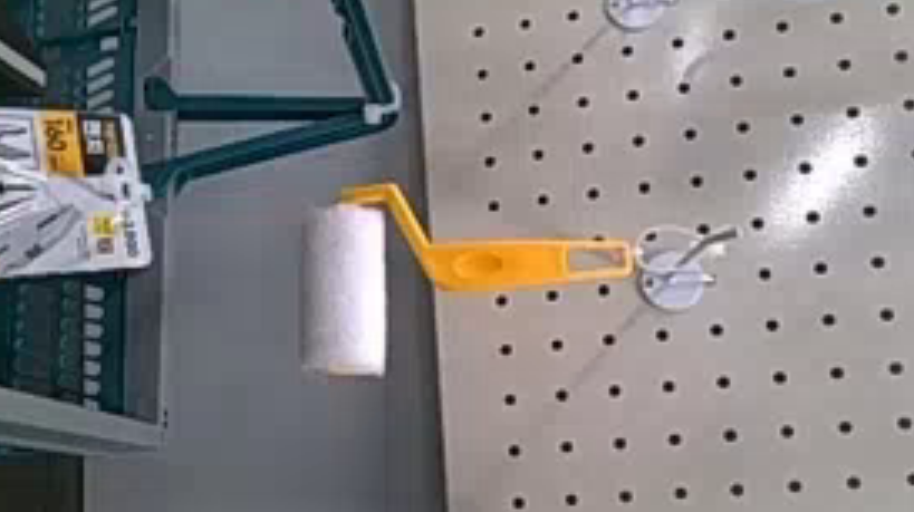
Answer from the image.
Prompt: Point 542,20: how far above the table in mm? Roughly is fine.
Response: 36 millimeters

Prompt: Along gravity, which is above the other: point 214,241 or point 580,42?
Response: point 580,42

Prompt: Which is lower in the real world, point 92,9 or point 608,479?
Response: point 608,479

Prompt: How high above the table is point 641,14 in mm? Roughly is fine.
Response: 38 millimeters

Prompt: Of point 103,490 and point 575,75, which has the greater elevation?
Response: point 575,75

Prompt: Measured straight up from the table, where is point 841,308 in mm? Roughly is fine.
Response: 40 millimeters

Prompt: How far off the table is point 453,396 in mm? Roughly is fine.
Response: 41 millimeters

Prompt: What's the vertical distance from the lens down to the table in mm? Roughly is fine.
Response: 457 millimeters

